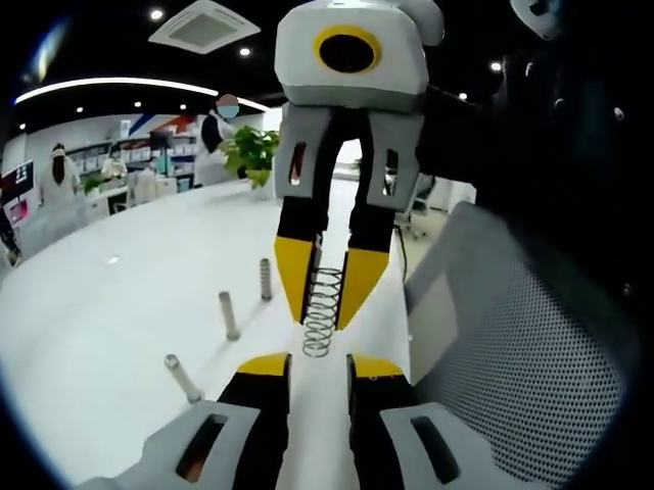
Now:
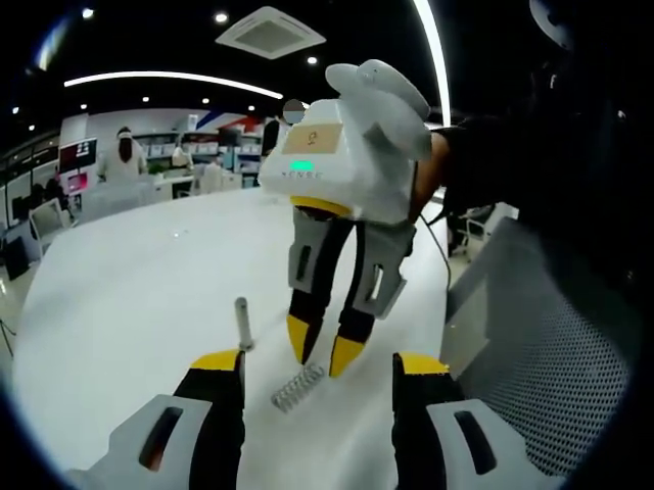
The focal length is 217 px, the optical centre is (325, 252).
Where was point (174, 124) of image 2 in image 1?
[107, 132]
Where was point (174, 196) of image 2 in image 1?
[111, 211]
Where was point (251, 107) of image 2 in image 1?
[183, 106]
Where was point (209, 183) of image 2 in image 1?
[144, 191]
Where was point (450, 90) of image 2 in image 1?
hidden
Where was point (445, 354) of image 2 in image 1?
[412, 361]
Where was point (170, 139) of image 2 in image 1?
[104, 149]
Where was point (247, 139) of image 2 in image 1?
[180, 139]
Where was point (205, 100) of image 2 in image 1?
[138, 103]
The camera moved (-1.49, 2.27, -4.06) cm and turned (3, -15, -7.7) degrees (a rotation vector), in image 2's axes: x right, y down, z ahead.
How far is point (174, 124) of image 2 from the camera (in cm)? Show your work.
In image 1: (107, 132)
Lens distortion: too large to triangulate
Depth by eye ≈ 301.7 cm
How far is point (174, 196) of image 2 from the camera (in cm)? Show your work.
In image 1: (111, 211)
Lens distortion: too large to triangulate
Depth by eye ≈ 236.5 cm
